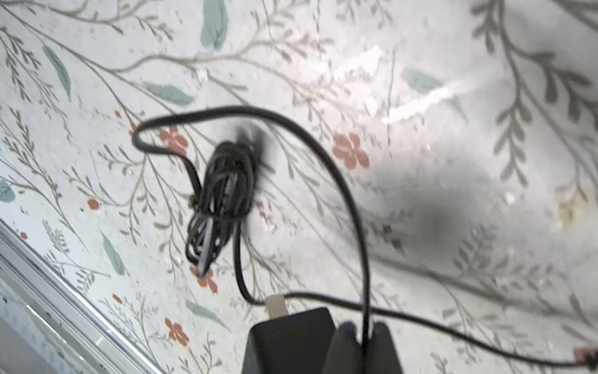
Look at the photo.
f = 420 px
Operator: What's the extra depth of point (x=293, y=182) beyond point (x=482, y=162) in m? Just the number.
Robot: 0.048
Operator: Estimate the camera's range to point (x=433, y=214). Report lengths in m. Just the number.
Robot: 0.144
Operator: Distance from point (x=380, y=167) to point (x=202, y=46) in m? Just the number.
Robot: 0.079
